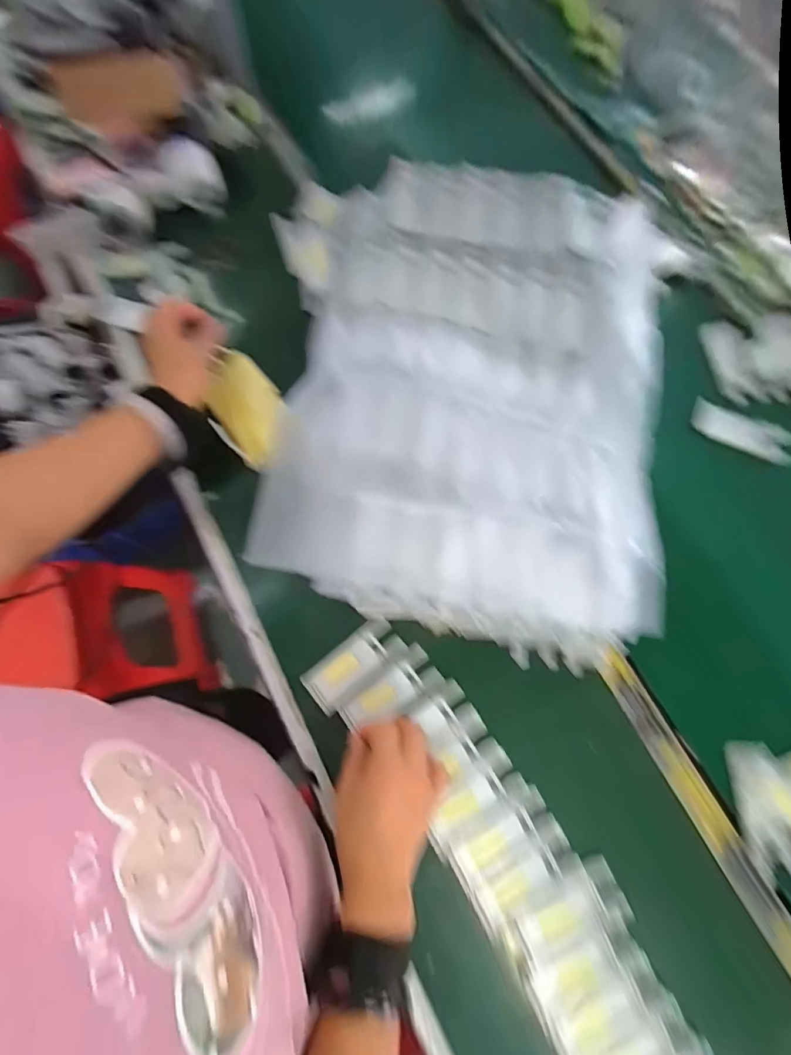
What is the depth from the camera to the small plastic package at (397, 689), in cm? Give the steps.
Edge pixels: (342, 719), (425, 652)
True size across the line of sight ≈ 10.9 cm
Apparent size = √((425 − 342)² + (719 − 652)²) = 107 px
Focal length ≈ 460 px
Distance = focal length × true size / apparent size = 460 × 10.9 / 107 = 46.9 cm
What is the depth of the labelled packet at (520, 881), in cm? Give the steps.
Edge pixels: (561, 828), (477, 914)
True size across the line of sight ≈ 11.2 cm
Apparent size = √((561 − 477)² + (914 − 828)²) = 120 px
Distance = focal length × true size / apparent size = 460 × 11.2 / 120 = 42.9 cm
